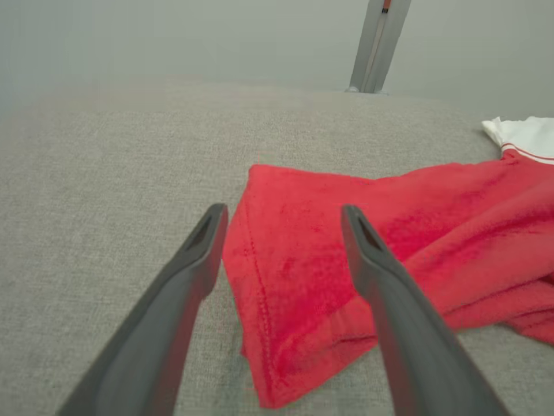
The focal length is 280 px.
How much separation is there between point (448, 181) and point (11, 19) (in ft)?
2.85

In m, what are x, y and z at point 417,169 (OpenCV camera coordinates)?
(0.120, -0.033, 0.238)

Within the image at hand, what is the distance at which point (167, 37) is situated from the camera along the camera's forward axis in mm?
588

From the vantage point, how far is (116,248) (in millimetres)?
184

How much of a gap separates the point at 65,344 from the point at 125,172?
0.13m

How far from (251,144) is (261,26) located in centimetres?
44.5

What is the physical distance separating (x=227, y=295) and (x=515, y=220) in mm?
194

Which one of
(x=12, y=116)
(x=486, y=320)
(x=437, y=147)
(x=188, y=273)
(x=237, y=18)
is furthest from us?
(x=237, y=18)

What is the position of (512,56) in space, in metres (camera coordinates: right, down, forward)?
(0.518, -0.333, 0.587)

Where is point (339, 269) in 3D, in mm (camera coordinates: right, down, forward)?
(36, 35, 162)

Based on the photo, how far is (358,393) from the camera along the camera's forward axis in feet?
0.46

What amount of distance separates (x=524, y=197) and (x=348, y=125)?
0.16 meters

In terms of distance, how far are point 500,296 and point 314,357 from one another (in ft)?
0.36

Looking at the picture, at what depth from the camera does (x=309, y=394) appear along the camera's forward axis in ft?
0.46

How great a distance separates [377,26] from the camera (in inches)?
22.37

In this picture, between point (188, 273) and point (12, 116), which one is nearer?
point (188, 273)

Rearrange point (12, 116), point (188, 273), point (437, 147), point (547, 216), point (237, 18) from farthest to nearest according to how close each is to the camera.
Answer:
point (237, 18) > point (12, 116) > point (437, 147) > point (547, 216) > point (188, 273)

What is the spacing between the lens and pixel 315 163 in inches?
9.79

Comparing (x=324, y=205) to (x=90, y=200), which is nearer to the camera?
(x=324, y=205)

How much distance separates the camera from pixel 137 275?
0.568 feet

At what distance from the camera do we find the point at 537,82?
0.63m

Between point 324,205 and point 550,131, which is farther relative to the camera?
point 550,131

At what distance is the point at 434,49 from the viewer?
58.5 centimetres
